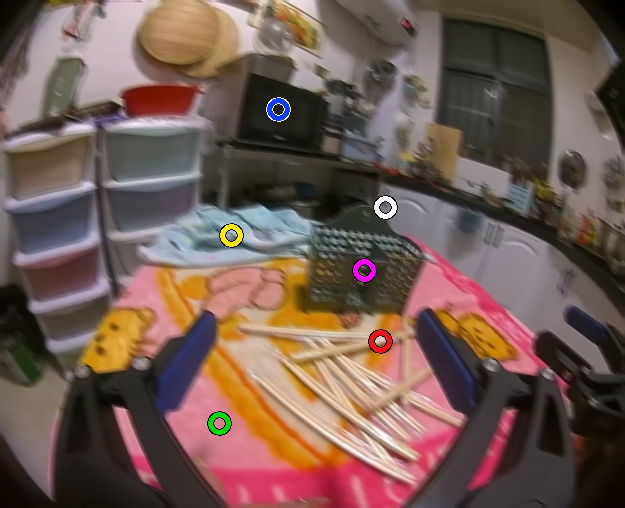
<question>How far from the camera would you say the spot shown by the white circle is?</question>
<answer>161.0 centimetres</answer>
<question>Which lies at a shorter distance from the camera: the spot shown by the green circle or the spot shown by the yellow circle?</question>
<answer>The spot shown by the green circle</answer>
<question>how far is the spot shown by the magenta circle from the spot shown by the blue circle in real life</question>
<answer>70.6 centimetres</answer>
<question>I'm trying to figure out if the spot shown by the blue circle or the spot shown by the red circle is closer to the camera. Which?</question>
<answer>The spot shown by the red circle</answer>
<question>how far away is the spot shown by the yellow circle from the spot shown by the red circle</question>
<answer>37.1 centimetres</answer>
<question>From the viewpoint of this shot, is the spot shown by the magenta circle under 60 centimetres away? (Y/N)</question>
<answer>Y</answer>
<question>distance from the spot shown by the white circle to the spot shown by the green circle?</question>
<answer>162.1 centimetres</answer>
